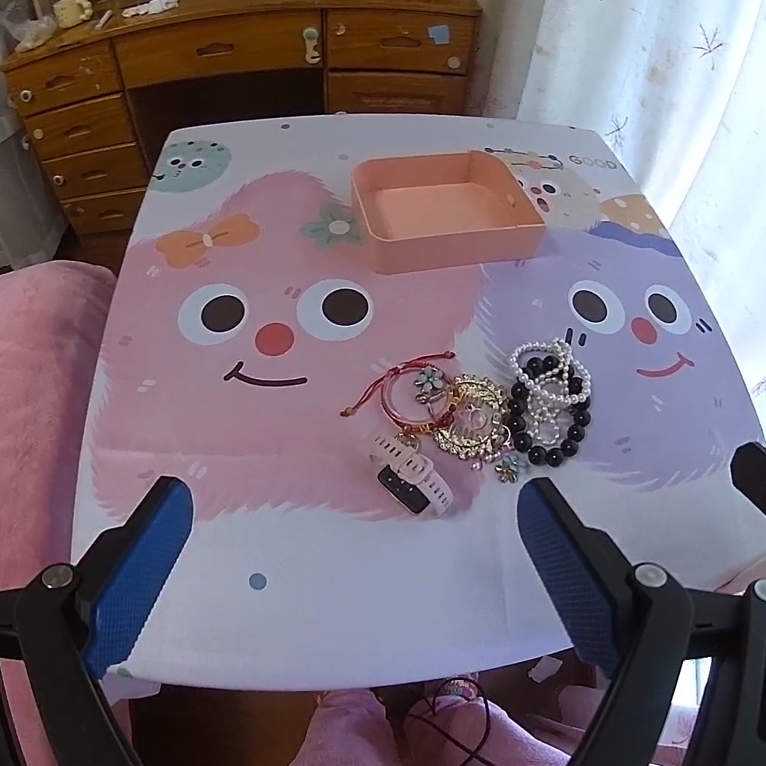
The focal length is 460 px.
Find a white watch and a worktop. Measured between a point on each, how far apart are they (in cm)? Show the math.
White watch: at (413, 474), depth ≈ 29.8 cm
Worktop: at (309, 597), depth ≈ 30.2 cm
Gap in the image plane ≈ 12.3 cm
Depth gap = 30.2 - 29.8 = 0.4 cm
Total distance = √(gap in the image plane² + depth gap²) = √(12.3² + 0.4²) = 12.3 cm
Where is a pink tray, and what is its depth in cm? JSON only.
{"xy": [447, 212], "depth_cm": 51.2}
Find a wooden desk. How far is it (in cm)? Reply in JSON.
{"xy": [234, 48], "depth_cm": 89.0}
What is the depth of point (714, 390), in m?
0.395
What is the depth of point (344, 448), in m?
0.365
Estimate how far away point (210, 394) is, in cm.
38.7
